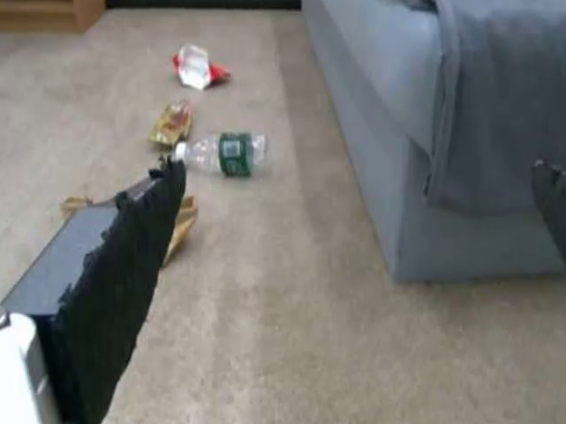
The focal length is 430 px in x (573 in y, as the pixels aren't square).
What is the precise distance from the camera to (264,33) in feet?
5.28

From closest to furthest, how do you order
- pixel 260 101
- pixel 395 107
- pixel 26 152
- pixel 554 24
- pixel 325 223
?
1. pixel 554 24
2. pixel 395 107
3. pixel 325 223
4. pixel 26 152
5. pixel 260 101

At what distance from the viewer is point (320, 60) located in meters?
1.18

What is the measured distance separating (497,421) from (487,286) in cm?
18.7

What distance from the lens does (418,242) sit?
23.25 inches

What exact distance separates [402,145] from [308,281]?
0.20 meters

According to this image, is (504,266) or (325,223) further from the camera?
(325,223)

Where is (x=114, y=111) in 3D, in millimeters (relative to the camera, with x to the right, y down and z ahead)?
(-404, -185, 1075)

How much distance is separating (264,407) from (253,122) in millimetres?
639

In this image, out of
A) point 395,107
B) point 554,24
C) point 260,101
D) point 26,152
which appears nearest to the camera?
point 554,24

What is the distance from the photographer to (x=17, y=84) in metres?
1.20

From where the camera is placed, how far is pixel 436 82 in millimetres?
445

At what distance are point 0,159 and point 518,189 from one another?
94.1 cm

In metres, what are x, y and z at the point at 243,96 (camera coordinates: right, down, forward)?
(-0.103, -0.234, 1.159)

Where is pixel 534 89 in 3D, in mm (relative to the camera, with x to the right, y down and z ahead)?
(278, -101, 443)

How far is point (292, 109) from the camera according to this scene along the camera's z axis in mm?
1092

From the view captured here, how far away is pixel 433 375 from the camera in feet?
1.69

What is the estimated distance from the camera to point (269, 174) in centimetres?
86.1

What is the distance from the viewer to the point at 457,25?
0.43 meters

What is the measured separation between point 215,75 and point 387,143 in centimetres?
71.2

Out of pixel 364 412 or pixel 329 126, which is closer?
pixel 364 412

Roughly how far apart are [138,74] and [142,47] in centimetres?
21.9

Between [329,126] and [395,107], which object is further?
[329,126]
